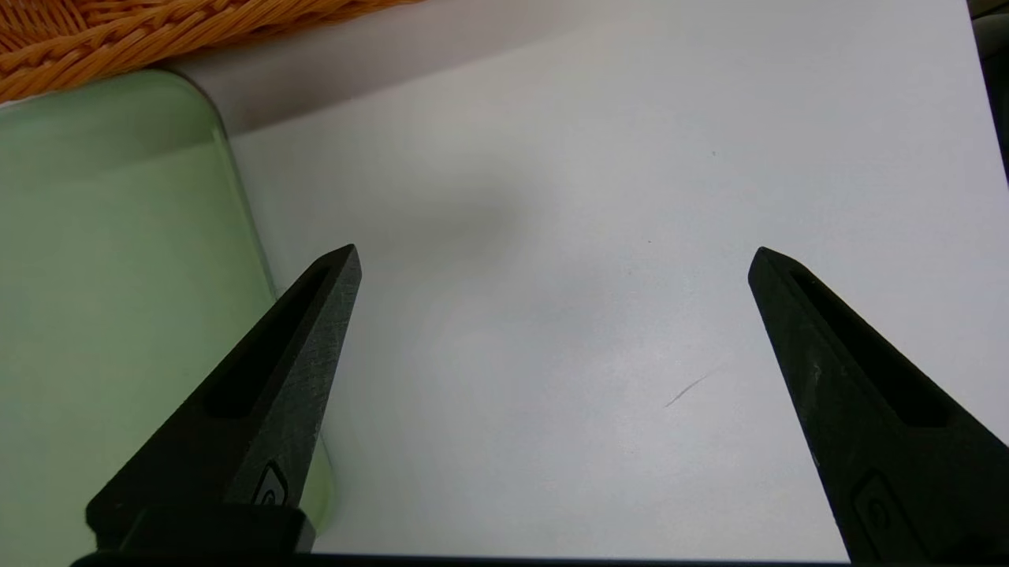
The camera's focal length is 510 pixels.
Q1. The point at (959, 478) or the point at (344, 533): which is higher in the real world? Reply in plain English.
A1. The one that's higher is the point at (959, 478).

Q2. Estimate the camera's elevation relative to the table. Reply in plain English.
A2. The lens's height over the table is 0.281 m.

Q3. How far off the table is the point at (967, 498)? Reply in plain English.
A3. The point at (967, 498) is 0.221 m above the table.

